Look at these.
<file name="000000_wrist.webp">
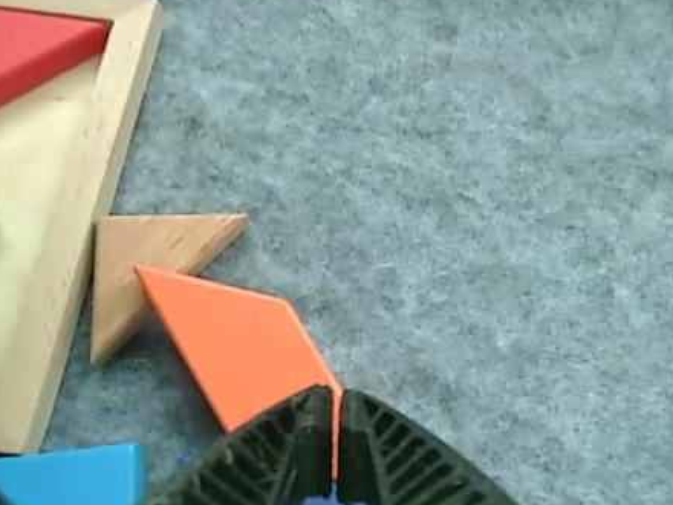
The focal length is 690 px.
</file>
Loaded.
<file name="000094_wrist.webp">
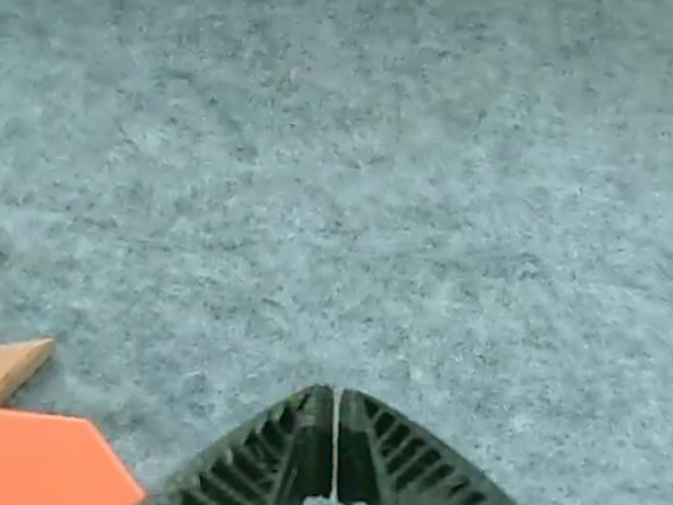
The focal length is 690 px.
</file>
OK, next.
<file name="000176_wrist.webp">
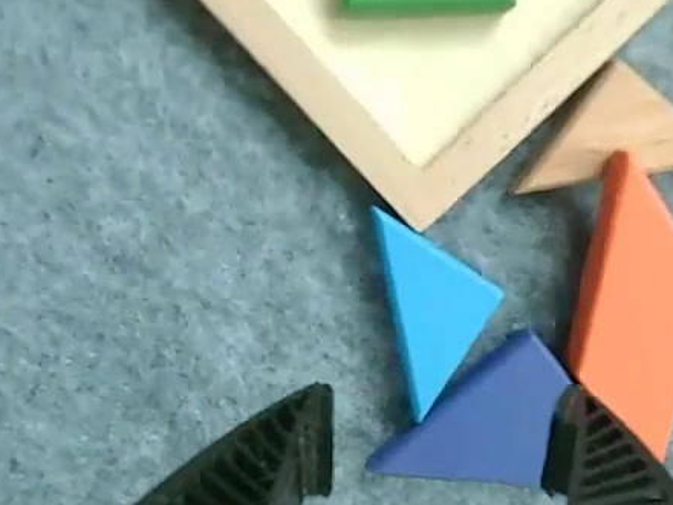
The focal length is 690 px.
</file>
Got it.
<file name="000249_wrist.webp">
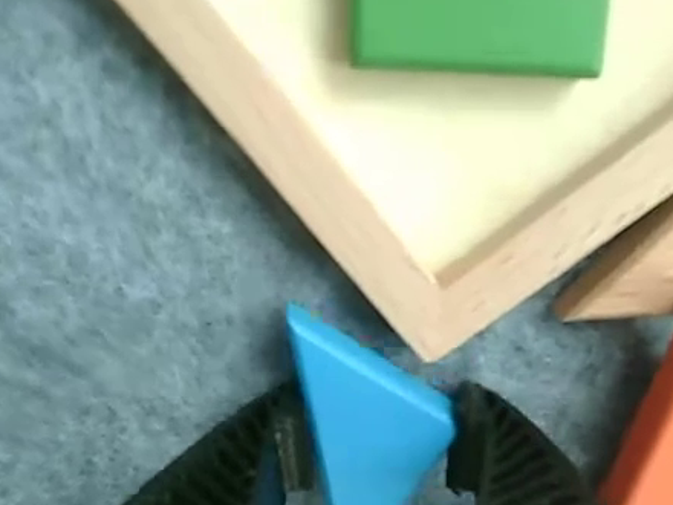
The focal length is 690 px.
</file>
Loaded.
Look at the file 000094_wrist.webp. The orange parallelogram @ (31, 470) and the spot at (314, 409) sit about 2.9 in from each other.
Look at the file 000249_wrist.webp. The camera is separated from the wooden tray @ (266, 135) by 4.0 in.
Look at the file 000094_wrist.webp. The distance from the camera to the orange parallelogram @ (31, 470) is 6.0 in.
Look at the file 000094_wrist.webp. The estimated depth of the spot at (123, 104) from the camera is 8.9 in.
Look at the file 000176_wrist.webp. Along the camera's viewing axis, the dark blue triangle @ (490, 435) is 5.9 in out.
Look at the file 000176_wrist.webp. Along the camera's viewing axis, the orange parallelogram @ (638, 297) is 5.6 in out.
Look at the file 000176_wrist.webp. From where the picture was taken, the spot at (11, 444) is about 6.2 in away.
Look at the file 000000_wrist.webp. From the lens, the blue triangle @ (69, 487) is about 5.6 in away.
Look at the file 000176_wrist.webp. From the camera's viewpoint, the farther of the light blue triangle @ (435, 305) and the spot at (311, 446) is the light blue triangle @ (435, 305).
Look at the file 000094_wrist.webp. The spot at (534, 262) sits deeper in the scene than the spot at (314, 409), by 3.6 in.
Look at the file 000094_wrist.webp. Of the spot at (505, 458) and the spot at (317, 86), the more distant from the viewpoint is the spot at (317, 86).
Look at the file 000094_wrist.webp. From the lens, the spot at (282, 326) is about 7.5 in away.
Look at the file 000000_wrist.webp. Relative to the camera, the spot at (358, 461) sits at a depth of 4.4 in.
